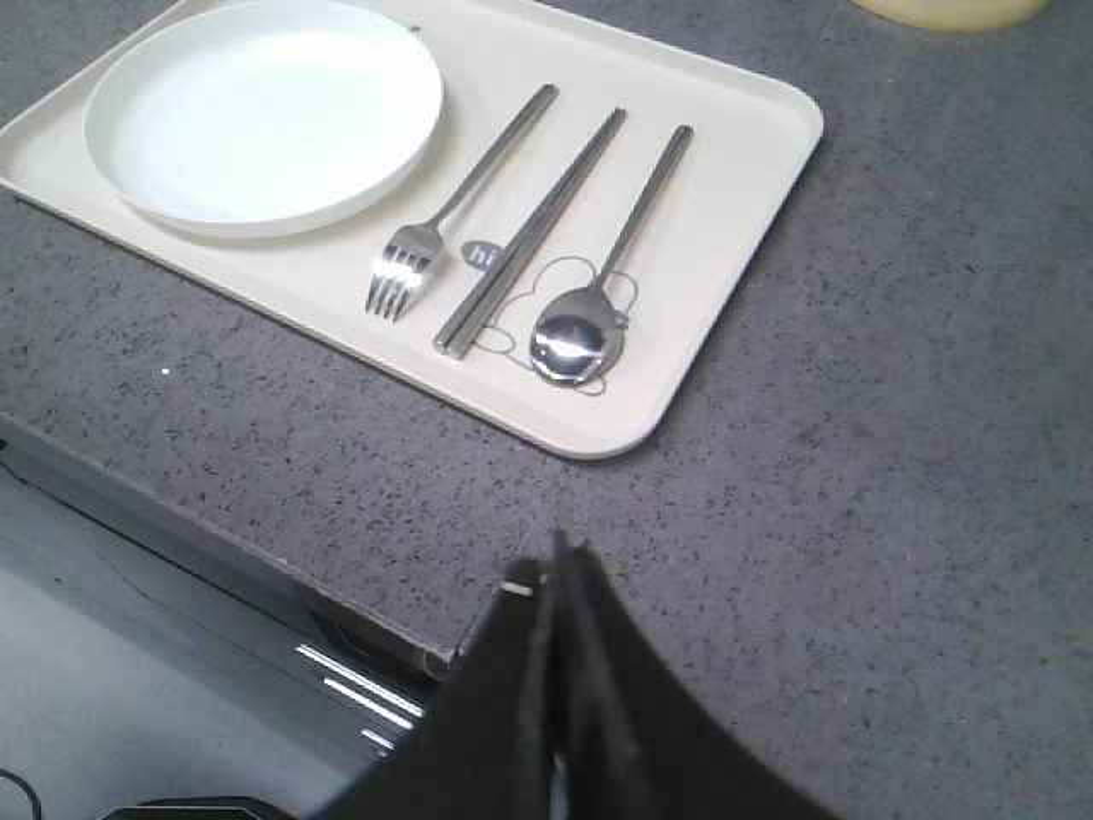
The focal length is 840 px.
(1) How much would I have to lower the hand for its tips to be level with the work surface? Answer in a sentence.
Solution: I'd estimate 18.9 centimeters.
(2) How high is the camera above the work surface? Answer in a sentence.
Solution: It's 30.3 centimeters up.
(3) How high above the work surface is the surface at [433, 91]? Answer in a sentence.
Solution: It's 1.8 centimeters up.
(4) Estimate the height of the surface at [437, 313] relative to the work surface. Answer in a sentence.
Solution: It's 0.0 centimeters up.
